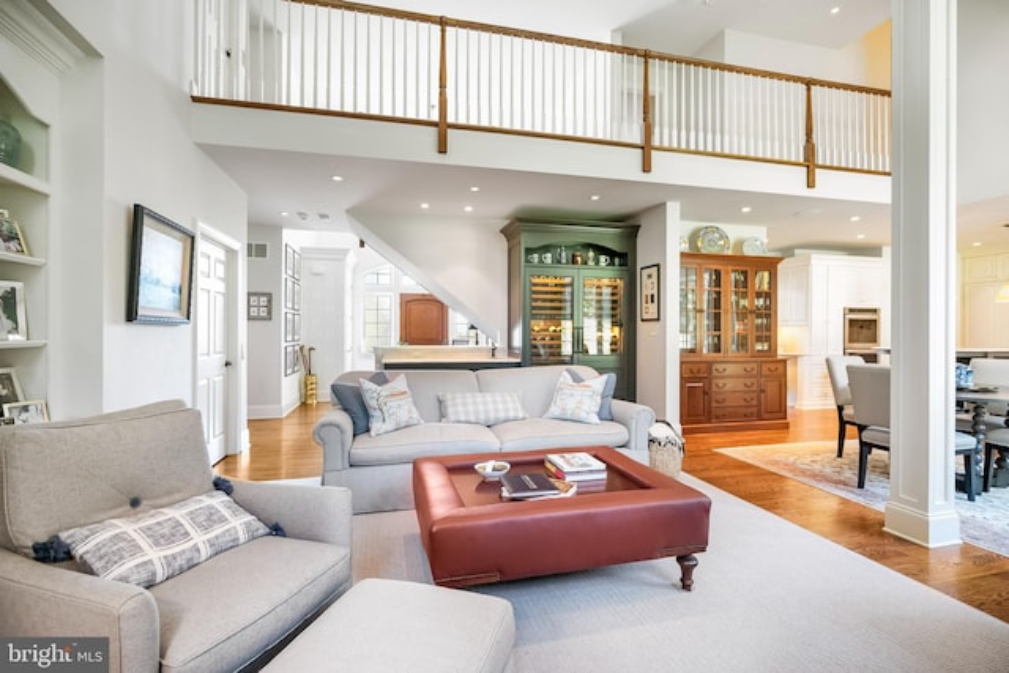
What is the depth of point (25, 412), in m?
2.132
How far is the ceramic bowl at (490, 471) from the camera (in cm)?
232.6
